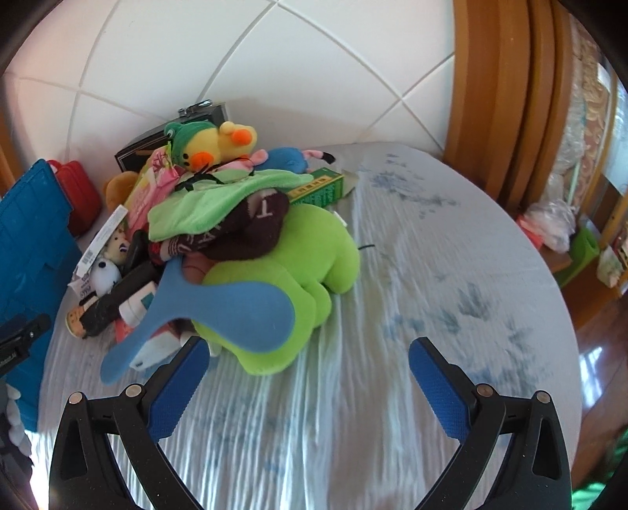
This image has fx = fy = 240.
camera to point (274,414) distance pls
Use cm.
21 cm
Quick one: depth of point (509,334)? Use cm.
23 cm
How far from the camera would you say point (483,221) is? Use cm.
36 cm
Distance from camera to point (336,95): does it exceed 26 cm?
yes
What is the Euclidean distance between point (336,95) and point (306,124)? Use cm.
11 cm
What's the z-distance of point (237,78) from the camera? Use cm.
43 cm
